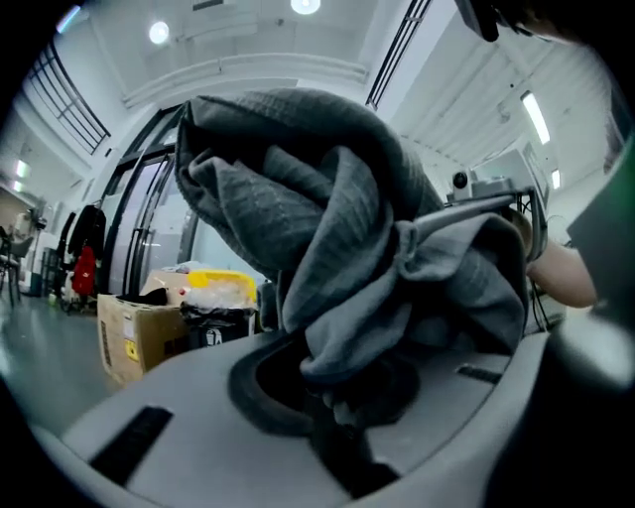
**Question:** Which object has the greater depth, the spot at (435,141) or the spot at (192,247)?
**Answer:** the spot at (435,141)

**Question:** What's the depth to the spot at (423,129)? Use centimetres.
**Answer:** 148 cm

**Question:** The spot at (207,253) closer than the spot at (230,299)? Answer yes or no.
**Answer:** no

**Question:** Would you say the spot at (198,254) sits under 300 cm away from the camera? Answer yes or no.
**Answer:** yes

